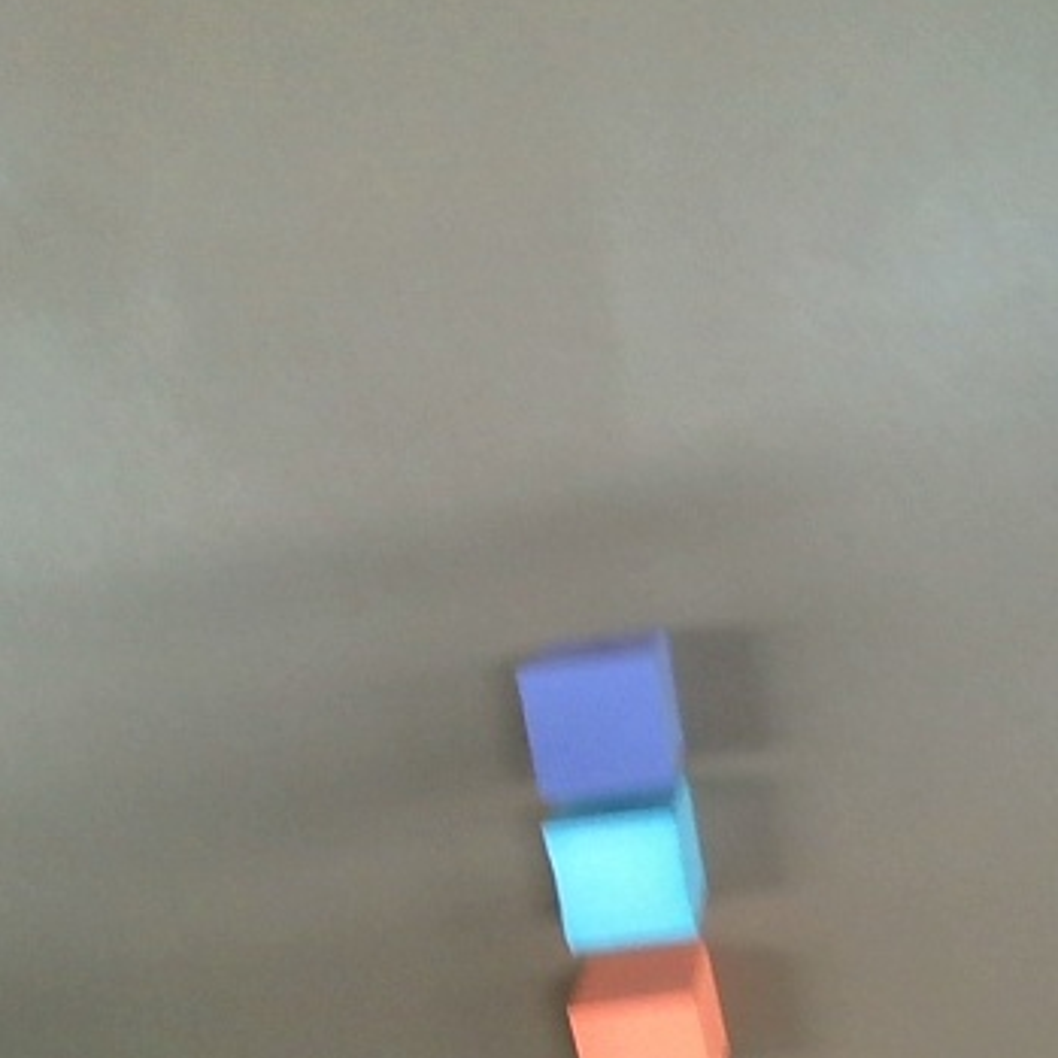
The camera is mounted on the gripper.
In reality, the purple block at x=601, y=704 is 6.8 cm wide.
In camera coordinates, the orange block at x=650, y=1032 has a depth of 55.4 cm.
